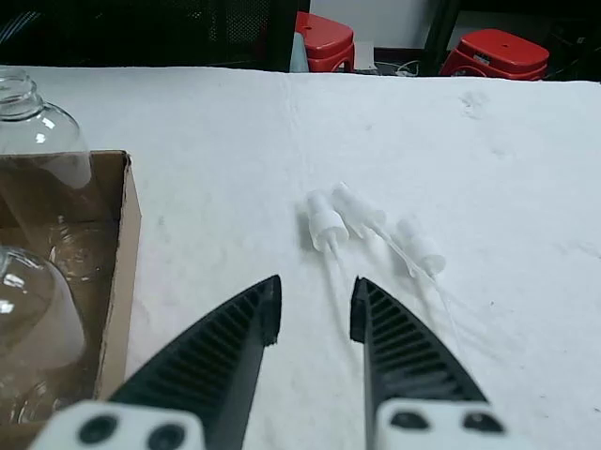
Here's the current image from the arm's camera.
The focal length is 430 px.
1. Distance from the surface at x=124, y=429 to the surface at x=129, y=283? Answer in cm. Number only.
19.8
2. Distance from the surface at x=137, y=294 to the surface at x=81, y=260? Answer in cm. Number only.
4.7
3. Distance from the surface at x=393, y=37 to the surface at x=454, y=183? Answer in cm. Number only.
132.5
